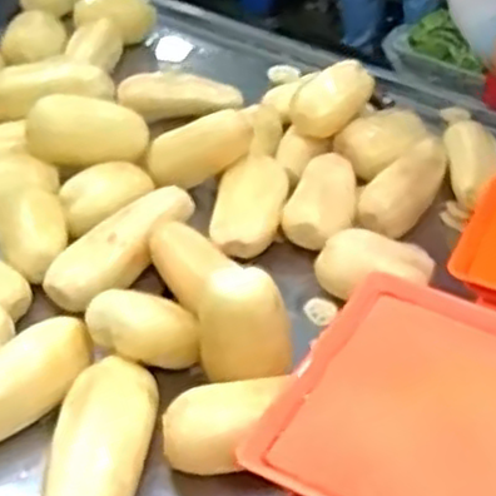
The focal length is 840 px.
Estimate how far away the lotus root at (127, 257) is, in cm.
87.1
